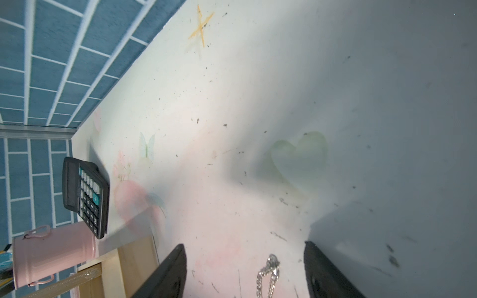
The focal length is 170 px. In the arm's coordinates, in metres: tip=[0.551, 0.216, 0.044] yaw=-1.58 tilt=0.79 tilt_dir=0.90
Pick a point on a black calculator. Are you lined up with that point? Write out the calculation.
Black calculator: pixel (85, 185)
Spot straight below the gripper: (265, 233)
Gap right in the image: about -0.394 m
Gap up in the image: about -0.013 m (measured in the arm's xy plane; from this camera angle, the point appears above the landing spot)
Image right, in the arm's axes = (cos(yaw), sin(yaw)) = (cos(-1.58), sin(-1.58)) = (-0.009, -1.000)
Image up, in the arm's axes = (-sin(yaw), cos(yaw)) = (1.000, -0.009)
Move = gap right * image right + gap up * image up = -0.394 * (-0.009, -1.000) + (-0.013) * (1.000, -0.009) = (-0.009, 0.394) m
Goal = tip + move = (0.551, 0.216) + (-0.009, 0.394) = (0.542, 0.610) m
Distance to move = sqrt((-0.009)^2 + 0.394^2) = 0.394 m
Lined up (within 0.02 m)? 0.394 >= 0.02, so no
